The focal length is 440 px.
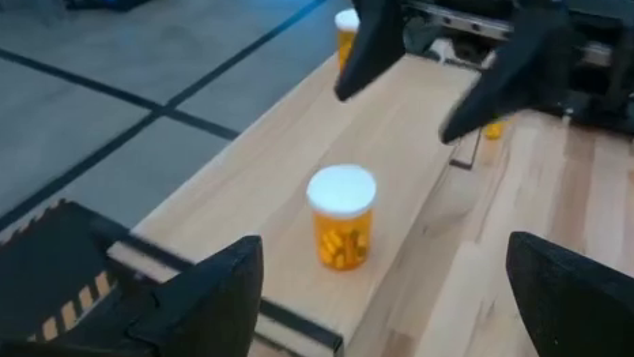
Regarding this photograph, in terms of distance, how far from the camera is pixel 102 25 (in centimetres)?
308.7

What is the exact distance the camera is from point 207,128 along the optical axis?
216.7 cm

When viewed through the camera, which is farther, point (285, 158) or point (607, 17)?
point (285, 158)

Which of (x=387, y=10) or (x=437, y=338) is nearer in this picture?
(x=387, y=10)

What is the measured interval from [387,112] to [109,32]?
306.8 centimetres

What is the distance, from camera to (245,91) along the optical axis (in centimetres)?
239.9

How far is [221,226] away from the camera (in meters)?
0.357

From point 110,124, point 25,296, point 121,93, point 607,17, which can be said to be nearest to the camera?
point 607,17

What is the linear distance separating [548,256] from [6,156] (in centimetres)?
245.7

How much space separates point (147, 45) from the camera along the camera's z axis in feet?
9.349

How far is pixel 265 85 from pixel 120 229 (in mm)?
2209

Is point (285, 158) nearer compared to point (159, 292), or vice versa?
point (159, 292)

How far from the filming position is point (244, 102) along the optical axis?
2.331 meters

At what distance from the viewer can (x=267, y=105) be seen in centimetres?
229.9

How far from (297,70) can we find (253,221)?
229.3 centimetres

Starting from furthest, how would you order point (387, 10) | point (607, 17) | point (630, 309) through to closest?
point (387, 10)
point (607, 17)
point (630, 309)

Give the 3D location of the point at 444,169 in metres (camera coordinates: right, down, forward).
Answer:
(0.118, -0.008, 0.400)

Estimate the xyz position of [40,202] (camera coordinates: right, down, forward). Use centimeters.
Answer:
(-111.5, 9.6, 183.8)

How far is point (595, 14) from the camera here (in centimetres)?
19.9

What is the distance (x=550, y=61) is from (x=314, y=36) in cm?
279.8

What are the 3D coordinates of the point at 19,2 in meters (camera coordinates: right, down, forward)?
(-2.225, -1.323, 3.414)

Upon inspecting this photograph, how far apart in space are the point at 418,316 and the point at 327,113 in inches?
9.17

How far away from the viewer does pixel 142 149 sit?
206.8 centimetres
